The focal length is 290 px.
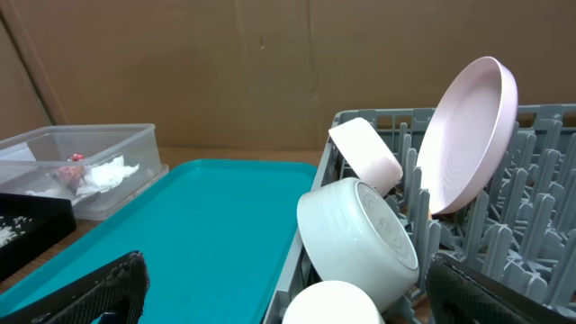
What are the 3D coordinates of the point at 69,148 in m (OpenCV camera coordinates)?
(-0.504, -0.030, 0.677)

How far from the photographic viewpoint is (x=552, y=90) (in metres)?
0.48

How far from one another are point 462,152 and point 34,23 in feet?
3.29

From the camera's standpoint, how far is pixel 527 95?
49.4cm

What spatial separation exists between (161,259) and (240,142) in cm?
37.8

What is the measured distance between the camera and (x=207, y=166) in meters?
0.62

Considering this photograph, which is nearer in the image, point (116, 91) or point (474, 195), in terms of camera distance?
point (474, 195)

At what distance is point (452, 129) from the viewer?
38.1 cm

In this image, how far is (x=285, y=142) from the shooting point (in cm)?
67.1

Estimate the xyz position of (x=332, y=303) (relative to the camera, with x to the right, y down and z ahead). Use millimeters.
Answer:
(27, 82, 166)

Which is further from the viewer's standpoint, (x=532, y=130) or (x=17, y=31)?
(x=17, y=31)

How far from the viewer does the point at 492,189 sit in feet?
1.24

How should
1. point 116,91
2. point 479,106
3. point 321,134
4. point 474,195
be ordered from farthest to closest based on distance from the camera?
point 116,91 > point 321,134 > point 479,106 > point 474,195

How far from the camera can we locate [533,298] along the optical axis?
192 mm

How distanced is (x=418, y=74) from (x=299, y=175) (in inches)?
11.21

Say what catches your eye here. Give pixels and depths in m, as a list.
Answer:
- cup (328, 306): 0.164 m

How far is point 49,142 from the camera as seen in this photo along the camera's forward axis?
67.0cm

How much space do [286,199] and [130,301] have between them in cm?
39.4
